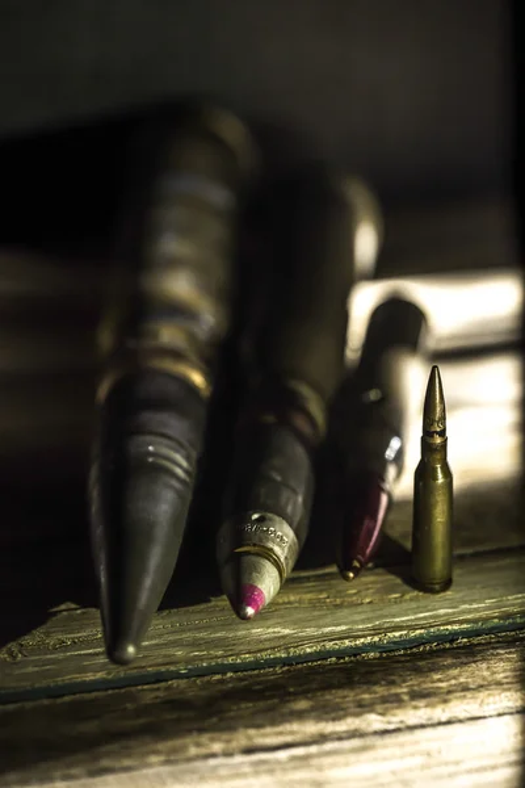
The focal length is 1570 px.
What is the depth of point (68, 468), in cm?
47.2
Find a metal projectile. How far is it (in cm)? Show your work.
Location: (160, 360)
Opposite edges: (117, 659), (200, 108)
Apparent size = √((200 − 117)² + (659 − 108)²) = 557 px
Real size ≈ 16.9 cm
Distance from the camera = focal length × real size / apparent size = 1570 × 16.9 / 557 = 47.6 cm
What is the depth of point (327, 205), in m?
0.572
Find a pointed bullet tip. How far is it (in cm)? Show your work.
Location: (435, 407)
Opposite edges: (435, 364), (435, 439)
Apparent size = 439 − 364 = 75 px
Real size ≈ 1.8 cm
Distance from the camera = focal length × real size / apparent size = 1570 × 1.8 / 75 = 37.7 cm
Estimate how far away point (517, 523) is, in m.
0.434
